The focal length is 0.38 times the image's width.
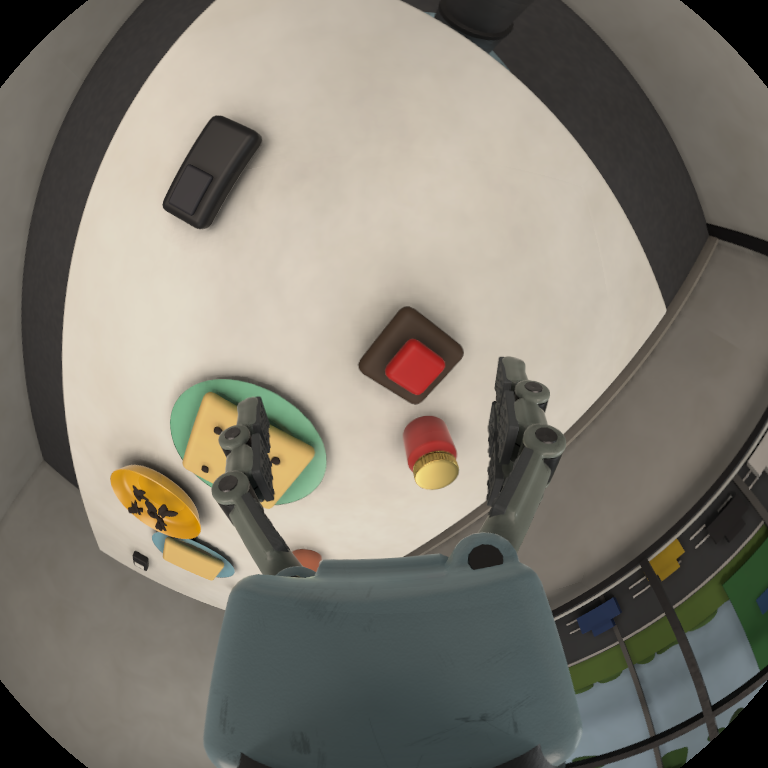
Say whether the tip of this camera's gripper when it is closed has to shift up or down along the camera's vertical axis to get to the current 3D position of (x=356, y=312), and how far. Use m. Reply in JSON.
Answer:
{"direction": "up", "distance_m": 0.104}

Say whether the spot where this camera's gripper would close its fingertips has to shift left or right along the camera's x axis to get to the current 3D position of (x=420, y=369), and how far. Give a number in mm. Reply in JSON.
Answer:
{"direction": "right", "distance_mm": 47}

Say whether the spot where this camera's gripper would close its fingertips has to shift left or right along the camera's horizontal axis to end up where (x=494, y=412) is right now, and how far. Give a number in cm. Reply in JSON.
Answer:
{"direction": "right", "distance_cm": 5.8}

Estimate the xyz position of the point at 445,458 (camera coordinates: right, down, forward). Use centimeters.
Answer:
(8.5, 10.3, 39.1)

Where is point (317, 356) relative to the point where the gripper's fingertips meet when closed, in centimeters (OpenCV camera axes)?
(-9.1, -4.8, 25.8)

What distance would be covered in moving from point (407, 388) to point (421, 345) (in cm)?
5.9

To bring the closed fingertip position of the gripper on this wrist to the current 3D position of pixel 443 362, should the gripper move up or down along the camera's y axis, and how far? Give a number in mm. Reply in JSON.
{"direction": "up", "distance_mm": 36}

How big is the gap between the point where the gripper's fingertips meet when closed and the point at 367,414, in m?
0.319

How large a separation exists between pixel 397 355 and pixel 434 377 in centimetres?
5.5

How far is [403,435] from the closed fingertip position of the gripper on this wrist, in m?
0.338

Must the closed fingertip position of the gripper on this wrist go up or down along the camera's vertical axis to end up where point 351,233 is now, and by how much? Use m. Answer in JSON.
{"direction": "up", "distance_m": 0.194}

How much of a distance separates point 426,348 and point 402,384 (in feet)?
0.177

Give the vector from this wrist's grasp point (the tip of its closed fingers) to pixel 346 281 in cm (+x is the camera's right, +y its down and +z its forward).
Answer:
(-4.5, -14.0, 20.9)

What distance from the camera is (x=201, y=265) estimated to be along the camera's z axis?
319 millimetres

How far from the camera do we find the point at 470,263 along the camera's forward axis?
1.156 feet

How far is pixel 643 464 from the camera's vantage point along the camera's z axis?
106.5 cm

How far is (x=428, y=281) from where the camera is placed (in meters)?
0.362

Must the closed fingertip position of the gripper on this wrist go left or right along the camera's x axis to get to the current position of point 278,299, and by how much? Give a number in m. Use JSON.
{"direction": "left", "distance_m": 0.136}

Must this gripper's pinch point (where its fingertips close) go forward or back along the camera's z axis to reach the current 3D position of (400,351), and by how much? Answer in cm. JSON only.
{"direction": "forward", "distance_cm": 20.2}

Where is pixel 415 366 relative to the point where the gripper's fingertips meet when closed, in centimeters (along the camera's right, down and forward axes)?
(4.1, -3.1, 20.4)
